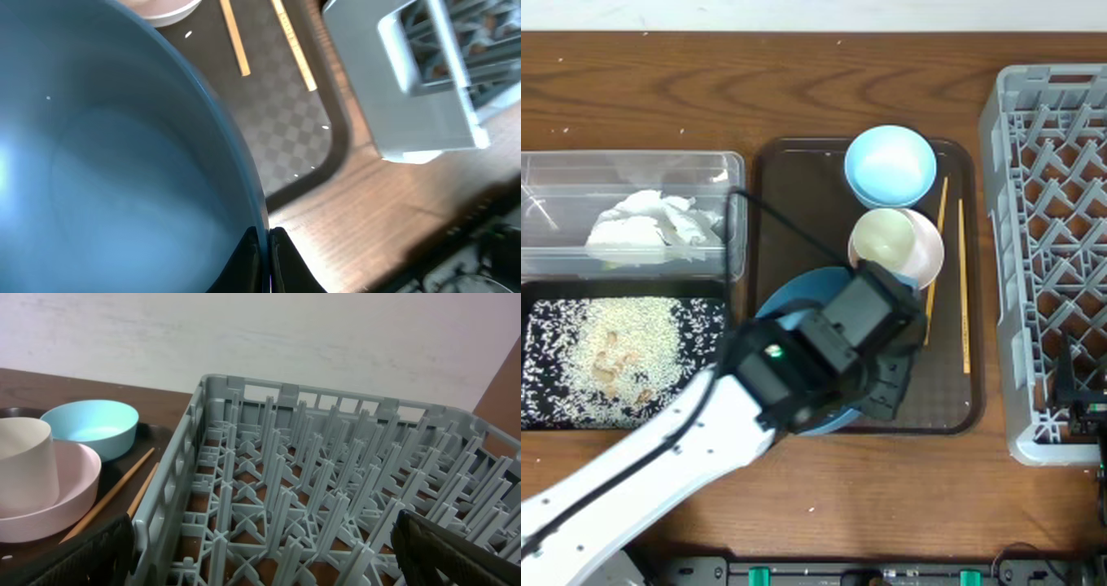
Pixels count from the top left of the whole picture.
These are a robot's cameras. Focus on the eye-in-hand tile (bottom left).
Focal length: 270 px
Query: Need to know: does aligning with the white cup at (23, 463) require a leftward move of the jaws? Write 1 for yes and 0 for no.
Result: 1
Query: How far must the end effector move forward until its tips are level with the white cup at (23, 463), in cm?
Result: Around 12.1 cm to go.
